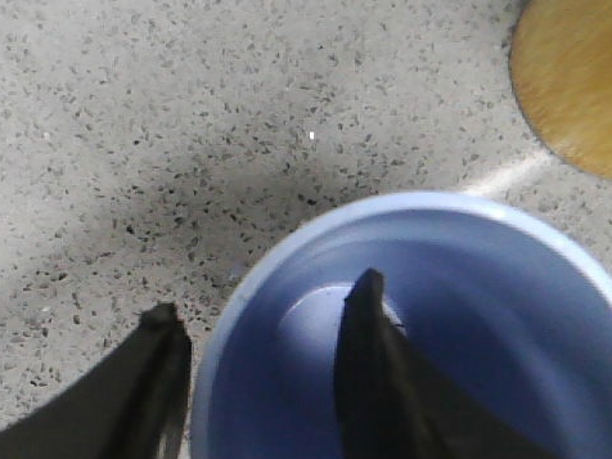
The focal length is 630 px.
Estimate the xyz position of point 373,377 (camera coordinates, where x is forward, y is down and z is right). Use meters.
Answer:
(0.105, 0.024, 0.011)

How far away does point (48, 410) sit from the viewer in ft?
0.26

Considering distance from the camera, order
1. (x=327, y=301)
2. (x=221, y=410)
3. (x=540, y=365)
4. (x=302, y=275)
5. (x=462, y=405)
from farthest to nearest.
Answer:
(x=327, y=301) → (x=302, y=275) → (x=540, y=365) → (x=221, y=410) → (x=462, y=405)

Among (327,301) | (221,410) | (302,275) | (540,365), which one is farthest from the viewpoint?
(327,301)

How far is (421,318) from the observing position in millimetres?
183

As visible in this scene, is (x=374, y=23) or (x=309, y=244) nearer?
(x=309, y=244)

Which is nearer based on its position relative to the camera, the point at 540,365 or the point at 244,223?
the point at 540,365

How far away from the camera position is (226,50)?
0.21 meters

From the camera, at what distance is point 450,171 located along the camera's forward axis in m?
0.21

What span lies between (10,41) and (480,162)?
0.541 feet

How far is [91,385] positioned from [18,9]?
17.2 centimetres

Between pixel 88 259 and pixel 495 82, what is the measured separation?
15.0cm

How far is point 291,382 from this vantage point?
20.0 centimetres

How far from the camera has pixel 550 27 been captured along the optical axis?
0.635 feet

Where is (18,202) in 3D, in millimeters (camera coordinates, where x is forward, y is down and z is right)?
(205, -9, -95)

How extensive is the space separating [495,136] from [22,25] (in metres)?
0.17

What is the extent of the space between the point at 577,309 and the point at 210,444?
67mm

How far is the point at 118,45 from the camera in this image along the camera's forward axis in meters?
0.21

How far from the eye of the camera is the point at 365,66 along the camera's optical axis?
0.712 ft

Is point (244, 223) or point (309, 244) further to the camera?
point (244, 223)

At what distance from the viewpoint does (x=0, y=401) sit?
199 mm

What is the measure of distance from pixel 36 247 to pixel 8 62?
64 mm

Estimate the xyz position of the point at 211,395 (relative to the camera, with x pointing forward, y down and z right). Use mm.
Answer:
(102, 27, -15)
